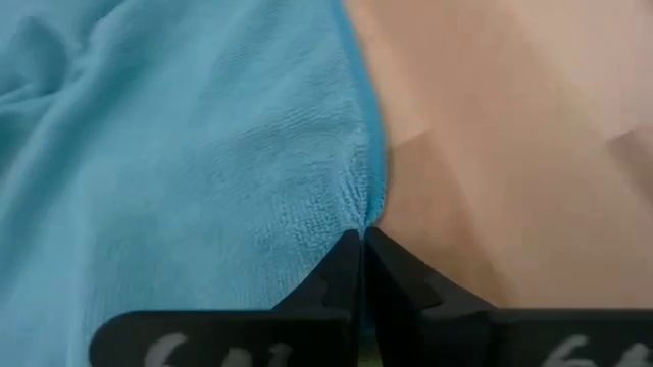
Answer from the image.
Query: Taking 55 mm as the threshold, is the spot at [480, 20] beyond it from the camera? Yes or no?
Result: yes
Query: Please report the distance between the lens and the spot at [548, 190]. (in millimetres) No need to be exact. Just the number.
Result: 97
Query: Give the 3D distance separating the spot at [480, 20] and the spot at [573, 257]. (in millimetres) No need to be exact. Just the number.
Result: 84
